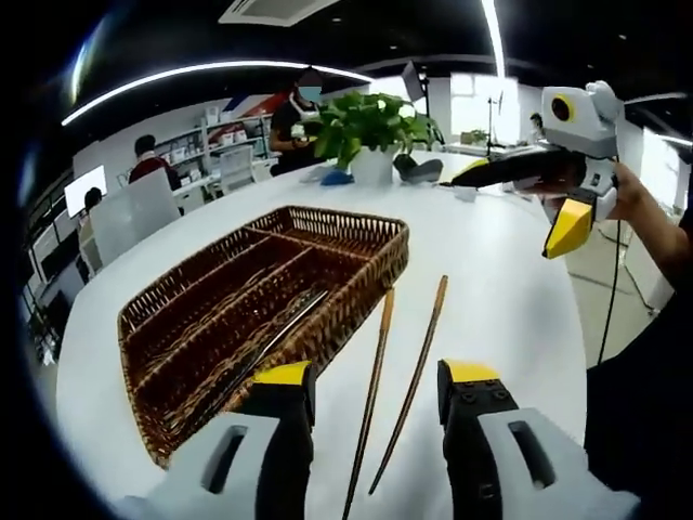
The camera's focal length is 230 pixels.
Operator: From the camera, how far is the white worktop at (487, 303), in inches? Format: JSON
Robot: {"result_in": 8.9}
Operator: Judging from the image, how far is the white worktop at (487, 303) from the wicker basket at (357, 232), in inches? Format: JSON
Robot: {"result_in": 8.0}
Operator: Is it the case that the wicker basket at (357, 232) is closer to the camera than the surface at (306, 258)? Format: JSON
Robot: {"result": false}
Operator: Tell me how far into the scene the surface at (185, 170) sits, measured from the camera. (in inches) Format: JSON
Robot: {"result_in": 109.1}
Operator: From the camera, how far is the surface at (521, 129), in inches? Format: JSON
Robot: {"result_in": 120.1}
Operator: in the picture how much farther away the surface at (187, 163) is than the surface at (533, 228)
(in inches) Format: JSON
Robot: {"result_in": 93.4}
